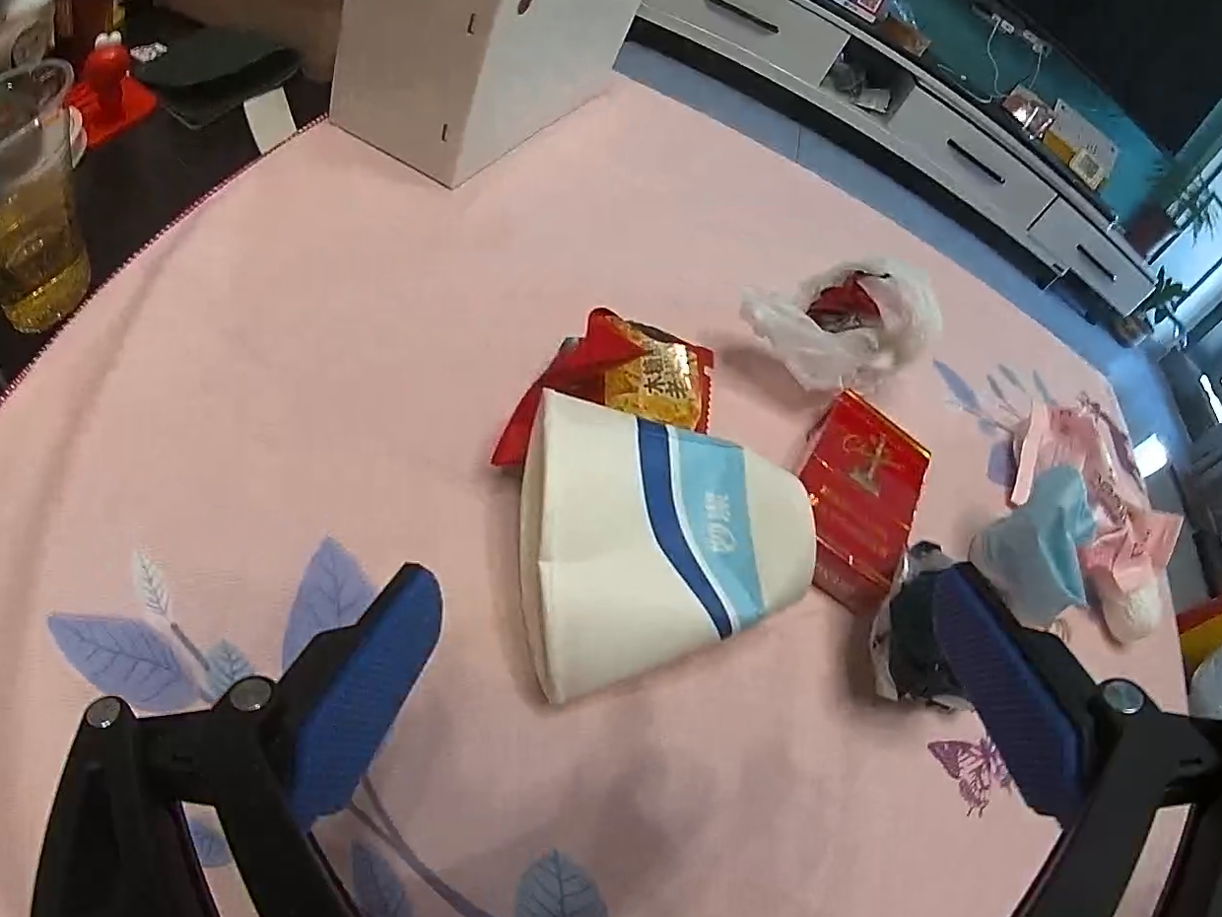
Q1. If someone named the wrong side of the crushed white paper cup for the blue face mask from the camera's view, which side would a correction say: right or left? Format: JSON
A1. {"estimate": "right"}

Q2. Would a gripper nudging the blue face mask straight to the image's vertical midline push it right or left? Format: JSON
A2. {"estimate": "left"}

